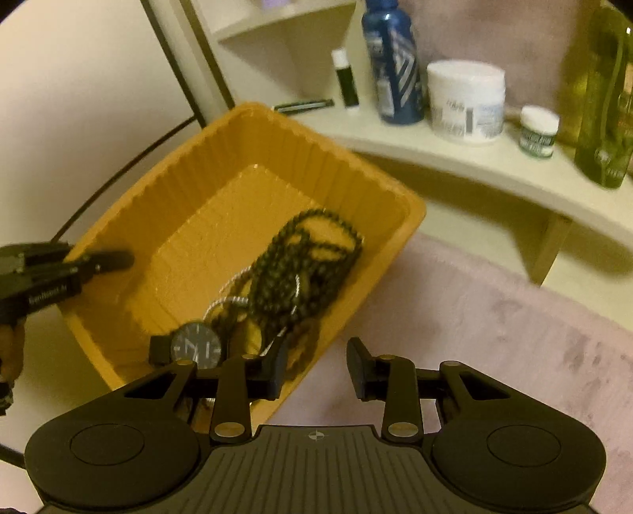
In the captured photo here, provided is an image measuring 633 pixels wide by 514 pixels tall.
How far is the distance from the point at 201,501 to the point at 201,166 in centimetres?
27.2

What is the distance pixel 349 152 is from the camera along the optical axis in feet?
0.79

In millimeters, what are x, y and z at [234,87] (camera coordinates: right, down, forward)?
(-91, -207, 273)

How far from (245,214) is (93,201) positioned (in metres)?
0.31

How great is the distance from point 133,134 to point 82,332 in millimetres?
362

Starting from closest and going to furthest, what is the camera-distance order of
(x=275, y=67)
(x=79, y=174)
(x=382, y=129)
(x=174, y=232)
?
(x=382, y=129), (x=174, y=232), (x=275, y=67), (x=79, y=174)

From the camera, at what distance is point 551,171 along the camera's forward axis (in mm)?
152

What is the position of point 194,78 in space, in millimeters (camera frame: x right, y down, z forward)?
(-198, -319, 378)

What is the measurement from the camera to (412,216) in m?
0.23

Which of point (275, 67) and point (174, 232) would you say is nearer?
point (174, 232)

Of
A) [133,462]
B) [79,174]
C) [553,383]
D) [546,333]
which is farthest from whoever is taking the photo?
[79,174]

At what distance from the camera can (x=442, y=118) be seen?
0.19 m

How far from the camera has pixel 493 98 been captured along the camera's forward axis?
15.3cm

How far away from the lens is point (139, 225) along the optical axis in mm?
227

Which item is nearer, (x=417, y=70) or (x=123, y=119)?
(x=417, y=70)

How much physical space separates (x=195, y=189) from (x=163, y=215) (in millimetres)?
41

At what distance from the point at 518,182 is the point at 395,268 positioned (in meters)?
0.13

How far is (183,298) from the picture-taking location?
0.794 ft

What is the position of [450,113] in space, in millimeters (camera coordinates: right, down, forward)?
(98, -116, 177)

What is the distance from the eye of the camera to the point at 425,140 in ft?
0.67

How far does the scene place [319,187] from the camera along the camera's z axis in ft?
0.91

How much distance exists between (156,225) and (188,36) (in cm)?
32.5
